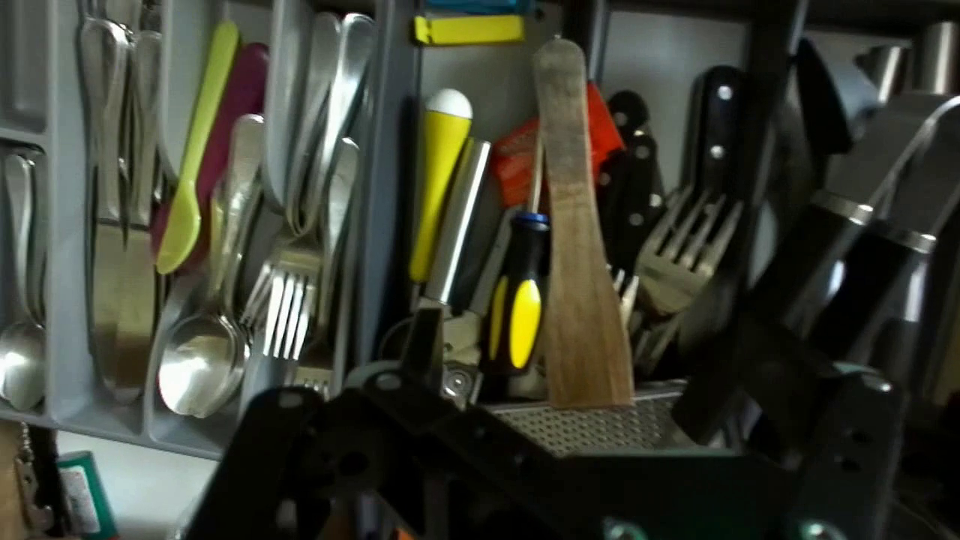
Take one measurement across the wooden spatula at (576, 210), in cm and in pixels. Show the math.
True size ≈ 20.7 cm
Edge pixels: (564, 40), (591, 408)
Size in the image = √((591 − 564)² + (408 − 40)²) = 369 px
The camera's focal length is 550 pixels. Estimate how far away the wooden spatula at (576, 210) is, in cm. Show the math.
Distance = focal length × true size / size in the image = 550 × 20.7 / 369 = 30.9 cm
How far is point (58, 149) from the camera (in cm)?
32.9
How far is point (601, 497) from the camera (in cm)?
7.6
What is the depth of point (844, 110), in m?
0.257
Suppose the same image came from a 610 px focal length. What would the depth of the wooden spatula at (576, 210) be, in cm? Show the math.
Distance = focal length × true size / size in the image = 610 × 20.7 / 369 = 34.2 cm
